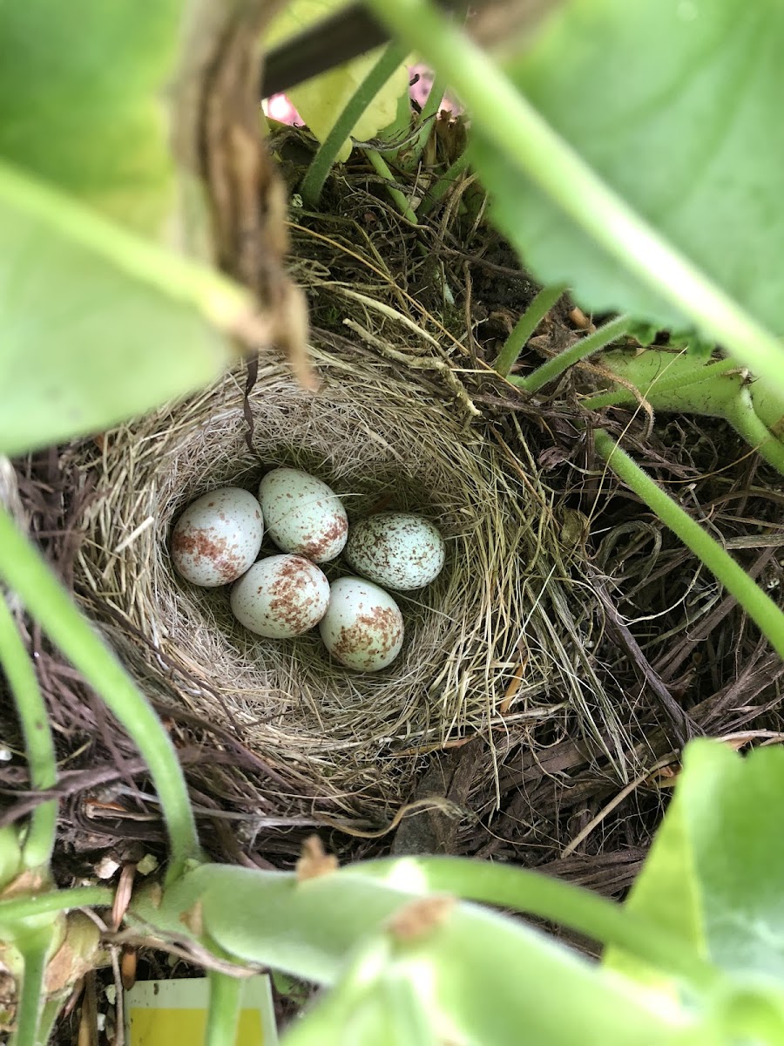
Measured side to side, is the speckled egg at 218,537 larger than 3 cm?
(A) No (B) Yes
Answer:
(A) No
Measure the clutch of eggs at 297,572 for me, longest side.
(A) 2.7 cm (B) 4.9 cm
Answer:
(B) 4.9 cm
